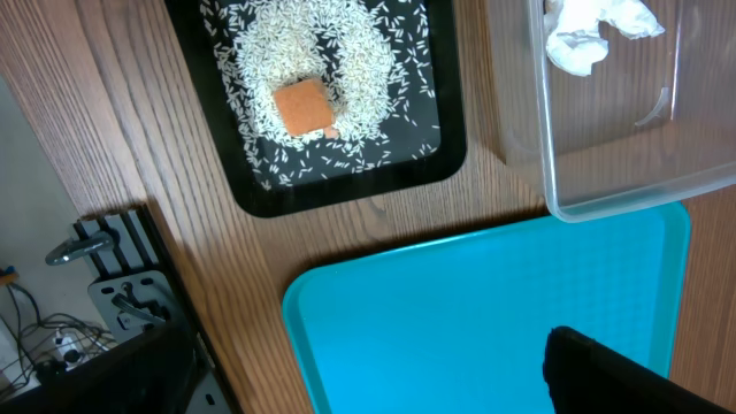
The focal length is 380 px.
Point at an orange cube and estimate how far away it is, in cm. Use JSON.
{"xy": [303, 104], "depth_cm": 28.0}
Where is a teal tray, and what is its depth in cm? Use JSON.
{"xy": [422, 320], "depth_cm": 39.5}
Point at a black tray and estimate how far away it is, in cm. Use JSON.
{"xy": [280, 201], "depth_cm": 32.5}
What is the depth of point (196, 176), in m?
0.32
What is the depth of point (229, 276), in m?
0.36
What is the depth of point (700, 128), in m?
0.32
